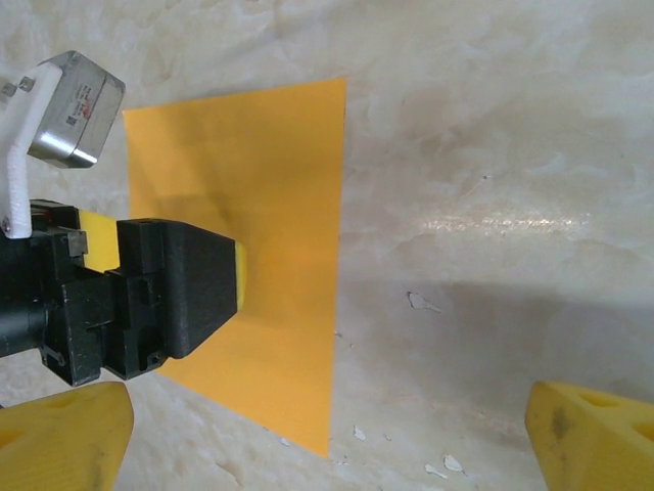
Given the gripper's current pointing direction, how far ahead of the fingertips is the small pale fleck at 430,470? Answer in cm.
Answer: 5.1 cm more.
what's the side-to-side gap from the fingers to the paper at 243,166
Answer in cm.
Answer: From here, 4.8 cm left.
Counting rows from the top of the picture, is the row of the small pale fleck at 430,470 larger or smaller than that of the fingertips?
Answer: The row number is larger for the small pale fleck at 430,470.
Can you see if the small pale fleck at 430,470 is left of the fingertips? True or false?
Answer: false
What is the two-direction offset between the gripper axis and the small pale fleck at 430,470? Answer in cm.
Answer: Move 4.7 cm right and 9.7 cm down.
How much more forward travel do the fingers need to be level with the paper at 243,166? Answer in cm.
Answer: The paper at 243,166 is 16.3 cm ahead.
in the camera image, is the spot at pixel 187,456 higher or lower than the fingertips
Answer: The spot at pixel 187,456 is lower in the camera image.
